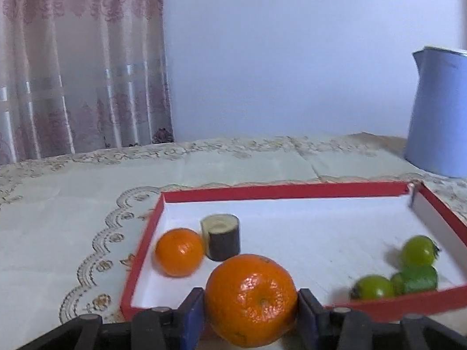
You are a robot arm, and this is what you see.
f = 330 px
Prompt: Trimming one side off the image so that the blue kettle located at (449, 136) is cut out, which side goes, the left or right?
Response: right

Prompt: Raising the minimum range of a depth filter until one of the orange located at (251, 294) or the blue kettle located at (449, 136) is dropped, which goes first?
Response: the orange

Prompt: If the two were slid sideways, each keeping its distance from the camera, until they overlapped in the picture, which of the green fruit located at (419, 251) or the orange located at (251, 294) would be partly hidden?
Response: the green fruit

Prompt: Which wording, closer to or farther from, turns 'the blue kettle located at (449, 136) is ___ the lens than the green fruit located at (419, 251)' into an incorrect statement?
Response: closer to

Prompt: Which way should the camera pan to bring the green fruit located at (419, 251) to the centre of the view, left or right?
Response: right

Prompt: If the image's left-right axis were kept as is, which side of the green fruit located at (419, 251) would the orange located at (251, 294) be on: right or left?
Response: left

